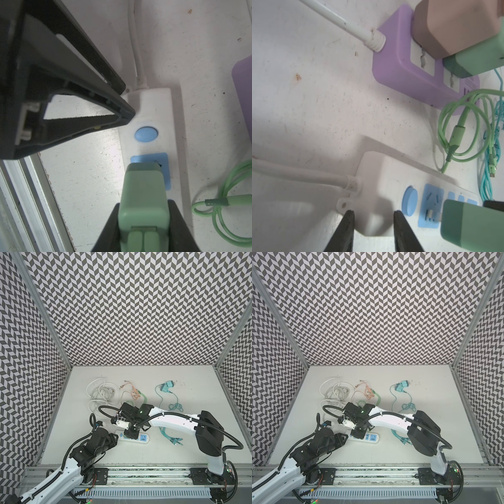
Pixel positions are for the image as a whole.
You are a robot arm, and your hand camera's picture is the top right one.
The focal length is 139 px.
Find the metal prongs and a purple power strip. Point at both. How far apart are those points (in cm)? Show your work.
Metal prongs: at (431, 213), depth ~ 11.6 cm
Purple power strip: at (405, 71), depth ~ 11.1 cm
Gap across the image ~ 10.9 cm
Depth gap = 11.6 - 11.1 = 0.5 cm
Straight-line distance = sqrt(gap across the image**2 + depth gap**2) = sqrt(10.9**2 + 0.5**2) = 10.9 cm
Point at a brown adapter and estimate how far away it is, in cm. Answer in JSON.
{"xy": [460, 26], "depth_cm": 9.4}
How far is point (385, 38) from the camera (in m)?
0.11
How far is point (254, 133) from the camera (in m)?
0.08
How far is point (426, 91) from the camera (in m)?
0.14
